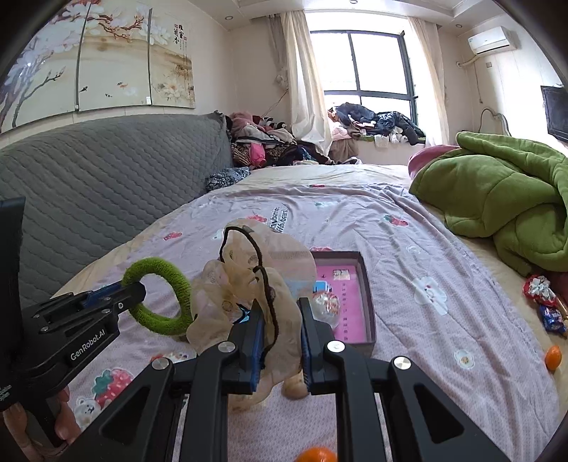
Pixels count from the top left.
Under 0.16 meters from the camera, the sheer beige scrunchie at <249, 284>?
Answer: yes
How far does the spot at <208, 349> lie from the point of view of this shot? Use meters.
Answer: The spot at <208, 349> sits about 0.073 meters away.
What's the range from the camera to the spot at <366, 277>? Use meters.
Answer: Maybe 0.350 meters.
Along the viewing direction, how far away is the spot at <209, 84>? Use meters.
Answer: About 1.692 meters.
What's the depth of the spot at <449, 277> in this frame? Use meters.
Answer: That's 0.338 meters.
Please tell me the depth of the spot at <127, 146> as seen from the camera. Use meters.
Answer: Estimated at 0.744 meters.
